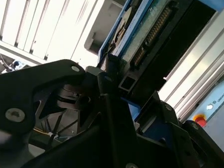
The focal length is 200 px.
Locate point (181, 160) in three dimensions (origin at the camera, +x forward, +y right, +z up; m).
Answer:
(0.079, 0.028, -0.031)

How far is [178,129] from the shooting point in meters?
0.099

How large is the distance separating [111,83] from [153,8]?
5.4 cm

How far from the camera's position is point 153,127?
0.384ft

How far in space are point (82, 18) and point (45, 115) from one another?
41.2cm

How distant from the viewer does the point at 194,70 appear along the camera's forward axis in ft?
1.747

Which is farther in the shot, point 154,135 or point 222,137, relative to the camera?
point 222,137

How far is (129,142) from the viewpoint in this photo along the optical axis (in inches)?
2.96

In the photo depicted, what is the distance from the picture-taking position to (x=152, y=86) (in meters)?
0.121

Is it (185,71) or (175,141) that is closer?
(175,141)

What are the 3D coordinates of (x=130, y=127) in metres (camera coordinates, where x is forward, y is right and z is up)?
(0.083, 0.008, -0.019)

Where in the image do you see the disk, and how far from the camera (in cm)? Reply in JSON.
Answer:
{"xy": [155, 24], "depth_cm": 10.9}

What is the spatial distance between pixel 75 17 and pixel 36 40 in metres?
0.121

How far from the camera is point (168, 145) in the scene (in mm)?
93

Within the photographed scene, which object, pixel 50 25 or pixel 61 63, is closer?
pixel 61 63

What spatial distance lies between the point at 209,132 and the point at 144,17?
57.7 cm

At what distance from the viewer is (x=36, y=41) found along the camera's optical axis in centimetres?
50.6

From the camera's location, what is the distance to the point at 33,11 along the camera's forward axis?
46.9cm
